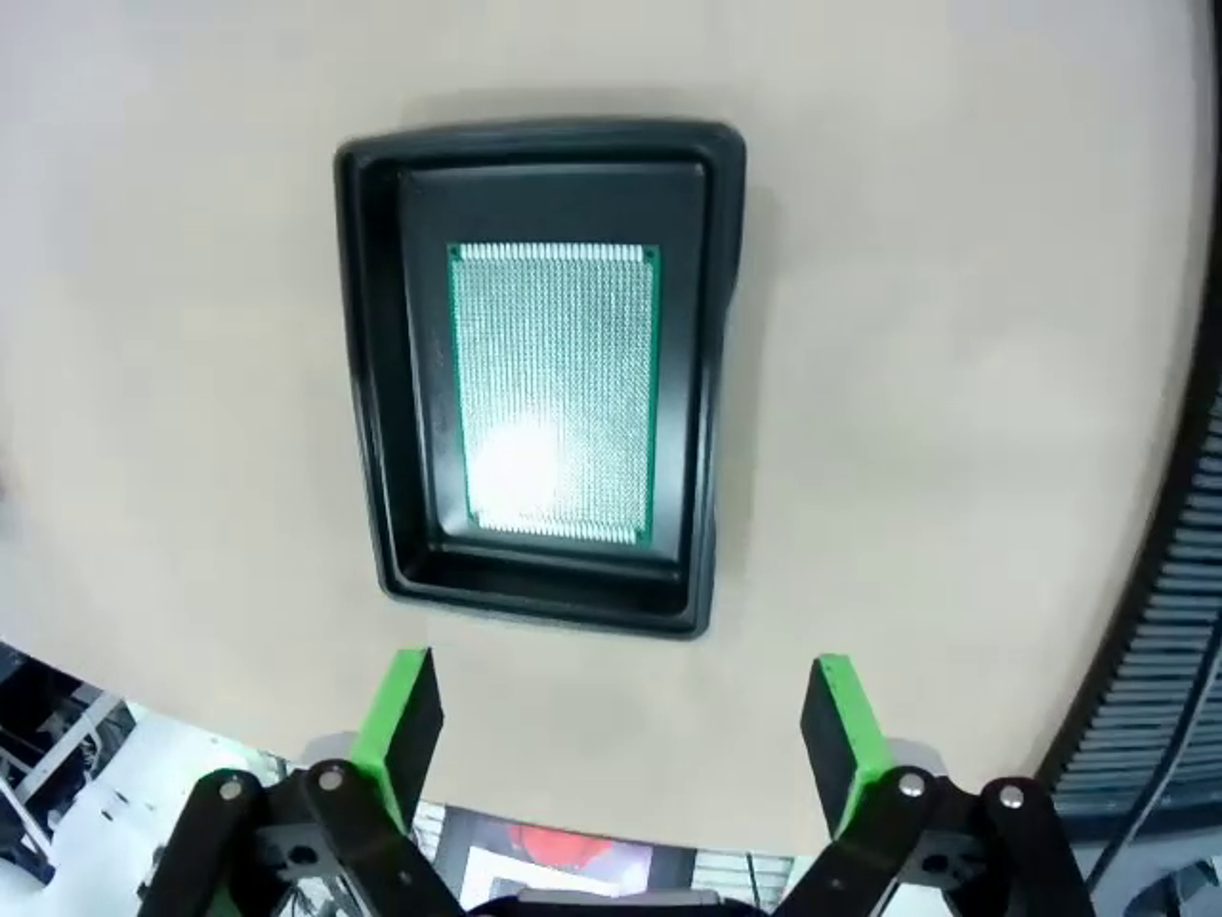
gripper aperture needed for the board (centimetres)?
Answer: The board: about 7.9 centimeters.
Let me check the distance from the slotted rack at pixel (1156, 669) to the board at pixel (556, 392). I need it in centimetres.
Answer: Best guess: 29.8 centimeters.
